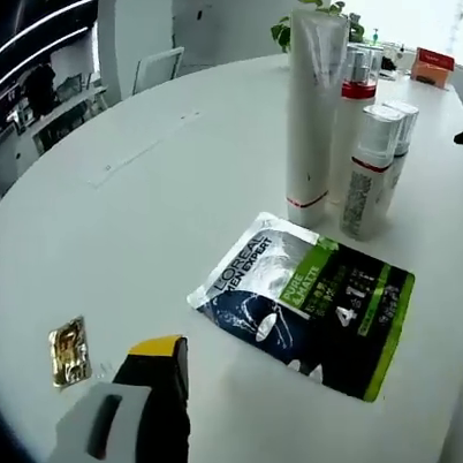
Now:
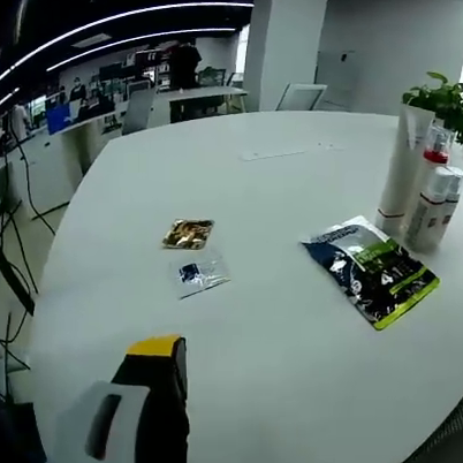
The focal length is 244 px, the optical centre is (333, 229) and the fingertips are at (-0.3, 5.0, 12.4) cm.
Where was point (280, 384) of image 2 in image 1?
out of view
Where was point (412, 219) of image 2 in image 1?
[348, 197]
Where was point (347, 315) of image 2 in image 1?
[316, 400]
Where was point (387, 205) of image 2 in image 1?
[302, 189]
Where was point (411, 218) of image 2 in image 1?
[345, 195]
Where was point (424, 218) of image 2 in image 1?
[369, 194]
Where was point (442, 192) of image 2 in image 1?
[388, 148]
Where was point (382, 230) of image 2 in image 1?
[305, 227]
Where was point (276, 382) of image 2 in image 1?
out of view
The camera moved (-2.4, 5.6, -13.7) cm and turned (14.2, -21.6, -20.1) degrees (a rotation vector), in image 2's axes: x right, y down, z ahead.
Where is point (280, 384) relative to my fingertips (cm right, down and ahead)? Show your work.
Same point in image 1: out of view, so can't triangulate
Depth by eye ≈ 17.1 cm
Right of the camera ≈ -4.5 cm
Down from the camera ≈ 12.9 cm
From the fingertips = (right, down, depth) - fingertips = (-4.5, 12.9, 17.1) - (-0.3, 5.0, 12.4) = (-4.2, 7.9, 4.7) cm
Between the fingers? no
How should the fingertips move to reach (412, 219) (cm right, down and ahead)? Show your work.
Same point in image 1: (348, 197)
Lens distortion: small
Without the rotation = (348, 197) rotated by (-14.2, 21.6, 20.1) degrees = (446, 283)
Parallax in y = 283 - 219 = 64 px
Pixels from centre = 283 - 229 = 54 px
Depth = (focal length * move down - pixels from centre * move ahead) / parallax = (244 * 5.6 - 54 * (-13.7)) / 64 = (1366.4 - (-739.8)) / 64 = 2106.2 / 64 = 32.9 cm
Right of the camera ≈ 11.1 cm
Down from the camera ≈ -1.4 cm
From the fingertips = (right, down, depth) - fingertips = (11.1, -1.4, 32.9) - (-0.3, 5.0, 12.4) = (11.4, -6.4, 20.5) cm
Between the fingers? no
